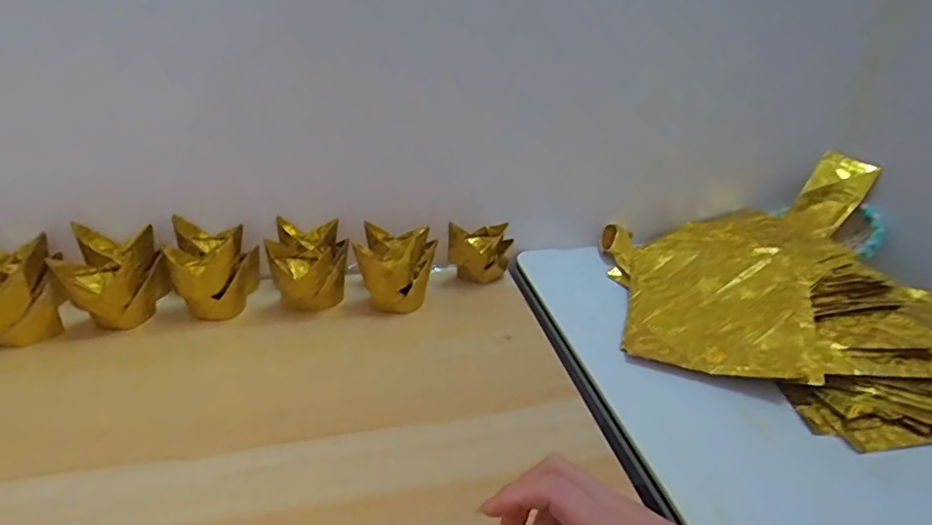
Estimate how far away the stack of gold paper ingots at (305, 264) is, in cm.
51.5
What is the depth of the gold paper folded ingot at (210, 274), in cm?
49.1
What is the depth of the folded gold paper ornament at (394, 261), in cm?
52.5
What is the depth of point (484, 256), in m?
0.538
